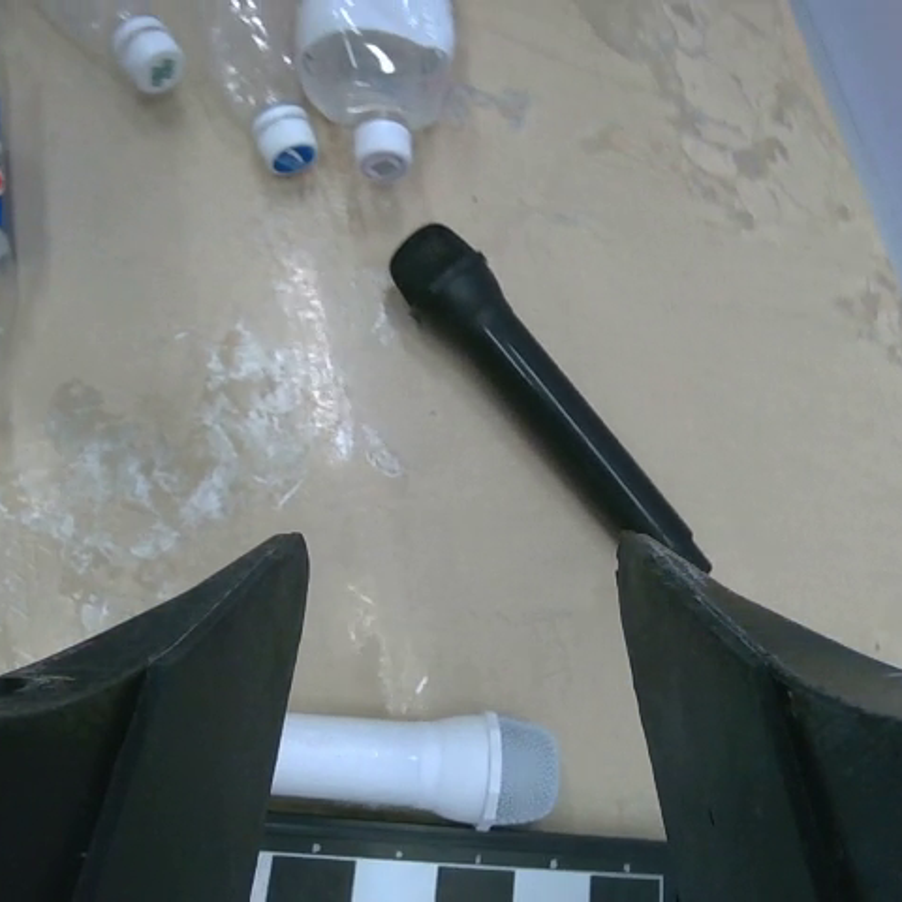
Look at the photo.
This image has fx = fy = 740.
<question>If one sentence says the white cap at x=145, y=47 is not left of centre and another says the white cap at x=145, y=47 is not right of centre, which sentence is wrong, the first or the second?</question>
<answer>the first</answer>
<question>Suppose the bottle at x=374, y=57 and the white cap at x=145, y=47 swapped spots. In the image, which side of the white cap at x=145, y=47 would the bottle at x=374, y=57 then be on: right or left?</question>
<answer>left</answer>
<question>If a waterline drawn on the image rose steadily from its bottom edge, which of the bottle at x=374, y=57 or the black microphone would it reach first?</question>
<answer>the black microphone</answer>
